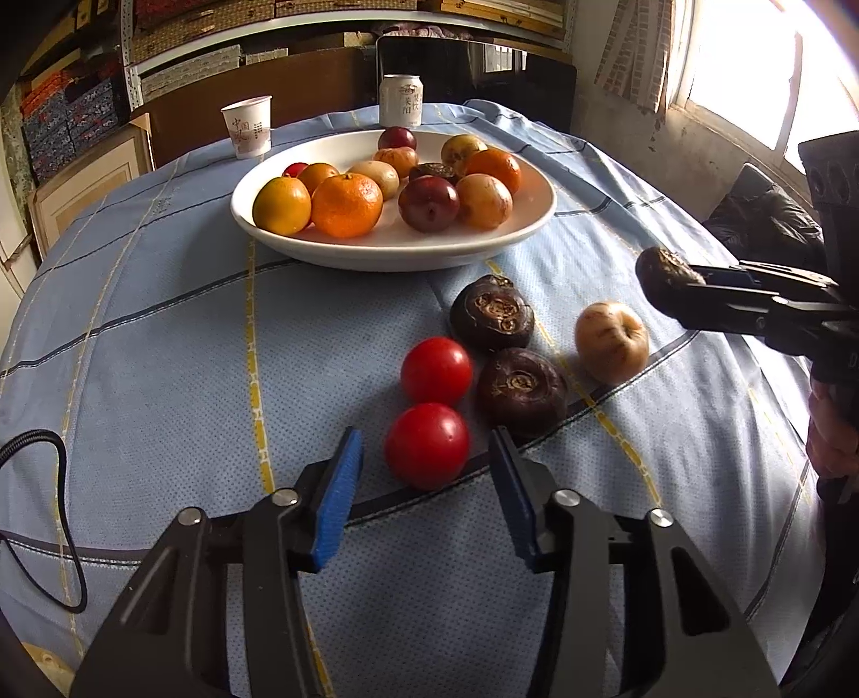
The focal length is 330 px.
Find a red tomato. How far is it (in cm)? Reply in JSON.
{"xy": [428, 440], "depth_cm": 11.1}
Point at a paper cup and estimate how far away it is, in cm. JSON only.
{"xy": [248, 117], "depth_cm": 30.4}
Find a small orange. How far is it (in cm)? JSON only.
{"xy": [347, 202], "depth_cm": 17.9}
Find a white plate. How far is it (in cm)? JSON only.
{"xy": [434, 253], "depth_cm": 15.8}
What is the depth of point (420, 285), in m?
0.19
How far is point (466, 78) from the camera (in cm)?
187.2
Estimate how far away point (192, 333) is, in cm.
16.2
